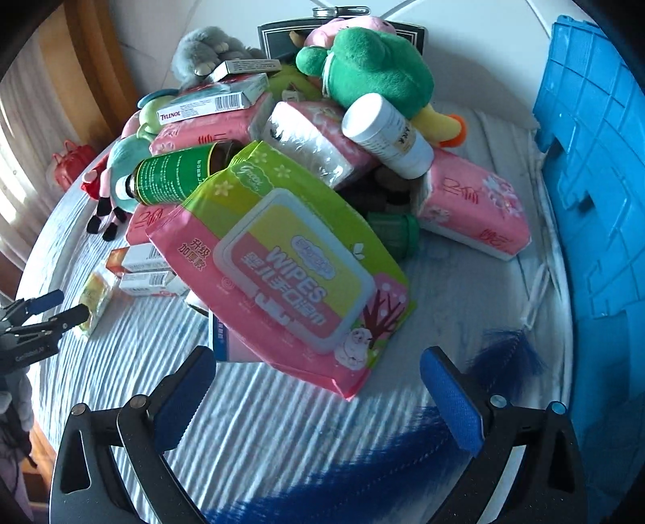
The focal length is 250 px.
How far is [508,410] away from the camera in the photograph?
0.055 meters

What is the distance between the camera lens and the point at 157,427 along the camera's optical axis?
0.177ft

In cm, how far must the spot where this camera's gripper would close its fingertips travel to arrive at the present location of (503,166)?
41.2

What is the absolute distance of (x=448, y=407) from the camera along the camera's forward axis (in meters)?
0.080

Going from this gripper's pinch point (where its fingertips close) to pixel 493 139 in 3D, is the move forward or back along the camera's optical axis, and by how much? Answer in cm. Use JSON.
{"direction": "forward", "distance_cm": 21.7}

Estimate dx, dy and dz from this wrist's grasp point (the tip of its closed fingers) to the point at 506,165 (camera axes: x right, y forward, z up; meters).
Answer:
(0.318, 0.176, 0.218)

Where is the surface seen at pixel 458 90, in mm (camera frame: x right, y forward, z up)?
(303, 369, 397)

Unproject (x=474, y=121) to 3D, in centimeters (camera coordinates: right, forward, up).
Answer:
(33.0, 38.2, 32.2)

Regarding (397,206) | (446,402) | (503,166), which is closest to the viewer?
(446,402)

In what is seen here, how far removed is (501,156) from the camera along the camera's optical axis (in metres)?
0.318

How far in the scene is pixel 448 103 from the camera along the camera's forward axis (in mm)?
408

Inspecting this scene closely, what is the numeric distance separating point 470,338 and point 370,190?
15.9 cm

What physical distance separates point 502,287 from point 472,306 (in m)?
0.049

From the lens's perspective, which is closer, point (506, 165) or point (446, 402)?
point (446, 402)

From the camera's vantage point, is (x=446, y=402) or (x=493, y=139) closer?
(x=446, y=402)

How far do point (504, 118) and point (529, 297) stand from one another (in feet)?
1.532

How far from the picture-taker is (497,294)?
19.9 cm

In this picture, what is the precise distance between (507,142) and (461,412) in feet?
1.753

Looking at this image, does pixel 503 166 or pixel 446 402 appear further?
pixel 503 166

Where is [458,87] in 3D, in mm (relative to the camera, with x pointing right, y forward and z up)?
(302, 364, 400)

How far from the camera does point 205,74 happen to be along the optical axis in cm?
19.3

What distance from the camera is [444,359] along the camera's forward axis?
0.305ft

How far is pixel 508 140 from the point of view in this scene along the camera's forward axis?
0.348 meters

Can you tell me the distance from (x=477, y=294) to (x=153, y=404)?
0.248 m

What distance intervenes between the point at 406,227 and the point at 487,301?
4.28 inches

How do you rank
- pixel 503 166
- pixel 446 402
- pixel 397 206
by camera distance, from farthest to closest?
pixel 503 166 → pixel 397 206 → pixel 446 402
